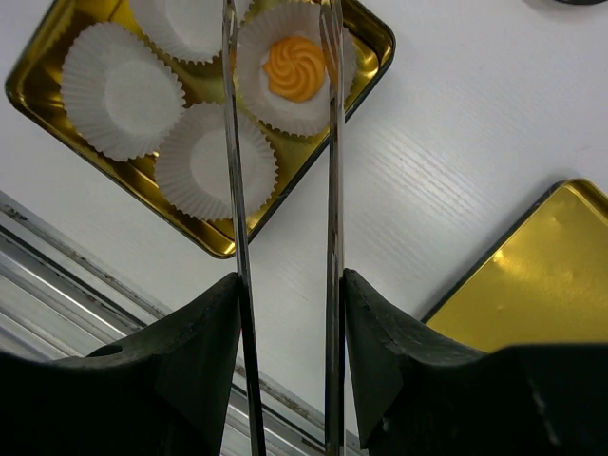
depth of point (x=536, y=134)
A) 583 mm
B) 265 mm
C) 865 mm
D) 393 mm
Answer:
B
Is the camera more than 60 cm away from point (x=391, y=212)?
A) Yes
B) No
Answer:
B
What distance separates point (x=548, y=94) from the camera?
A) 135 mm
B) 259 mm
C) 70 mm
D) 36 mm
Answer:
B
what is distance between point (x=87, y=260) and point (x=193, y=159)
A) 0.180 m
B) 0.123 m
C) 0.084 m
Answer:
B
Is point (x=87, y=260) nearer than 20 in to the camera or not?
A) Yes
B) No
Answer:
A
